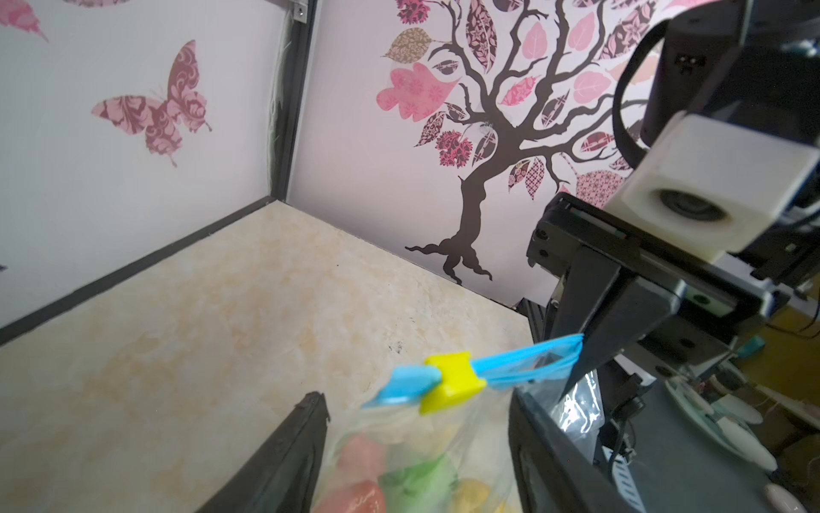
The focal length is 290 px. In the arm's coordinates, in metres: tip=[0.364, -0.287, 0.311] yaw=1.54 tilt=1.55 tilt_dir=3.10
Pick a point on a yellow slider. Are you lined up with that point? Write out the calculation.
Yellow slider: pixel (453, 383)
Spot straight below the gripper: (411, 409)
Gap right in the image ≈ 0.006 m
Gap up in the image ≈ -0.004 m
Image right, in the arm's axes = (cos(yaw), sin(yaw)) = (cos(1.54), sin(1.54)) = (0.031, 1.000)
Image up, in the arm's axes = (-sin(yaw), cos(yaw)) = (-1.000, 0.031)
Move = gap right × image right + gap up × image up = 0.006 × (0.031, 1.000) + (-0.004) × (-1.000, 0.031) = (0.004, 0.006) m
Target = tip + move = (0.364, -0.287) + (0.004, 0.006) = (0.368, -0.281) m
Distance to move = √(0.004² + 0.006²) = 0.007 m
Lined up (within 0.02 m)? 0.007 < 0.02, so yes
